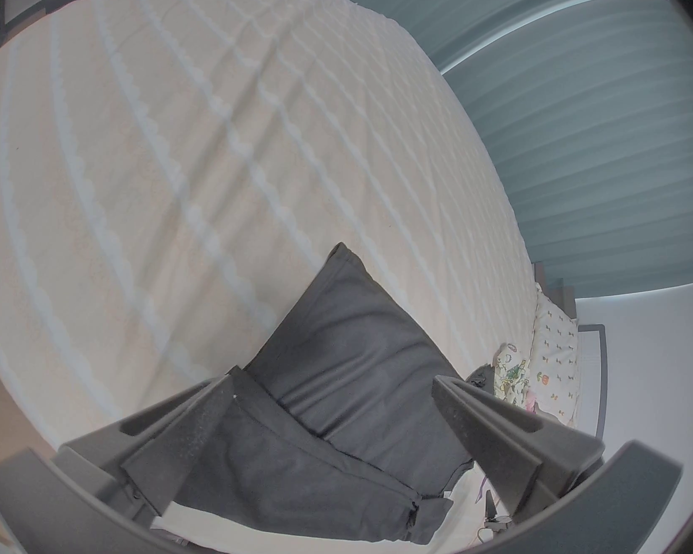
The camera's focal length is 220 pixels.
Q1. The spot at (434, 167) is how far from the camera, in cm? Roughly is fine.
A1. 43 cm

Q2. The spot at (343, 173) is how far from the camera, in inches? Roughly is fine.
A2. 10 in

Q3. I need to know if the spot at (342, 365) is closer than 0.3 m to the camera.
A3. yes

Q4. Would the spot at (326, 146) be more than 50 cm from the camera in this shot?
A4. no

